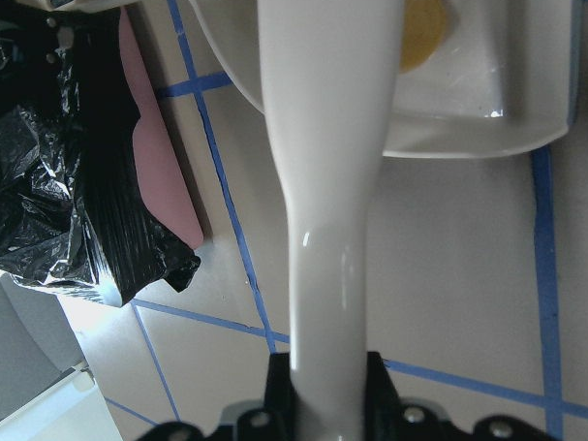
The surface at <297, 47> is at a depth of 13 centimetres.
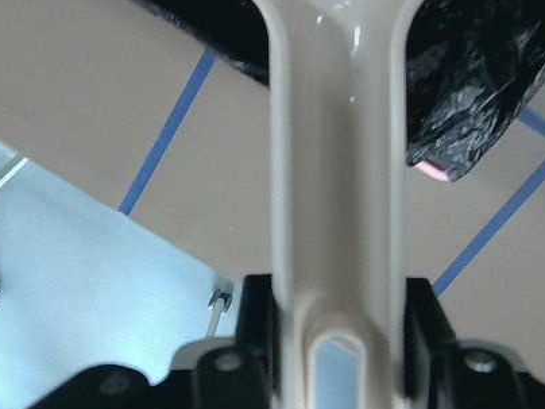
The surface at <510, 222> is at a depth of 43 centimetres.
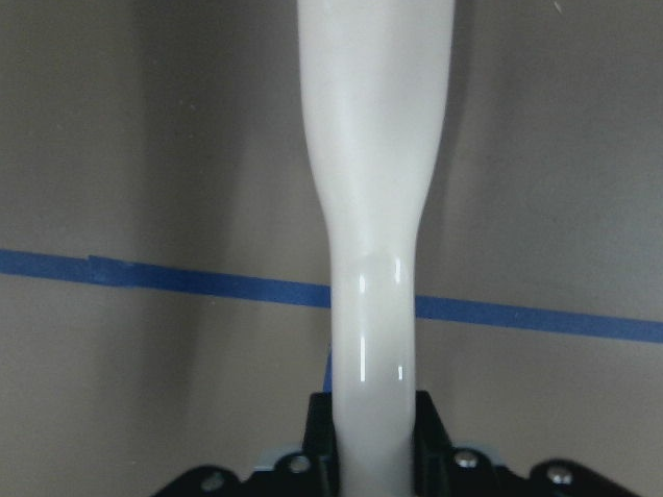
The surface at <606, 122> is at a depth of 18 centimetres.
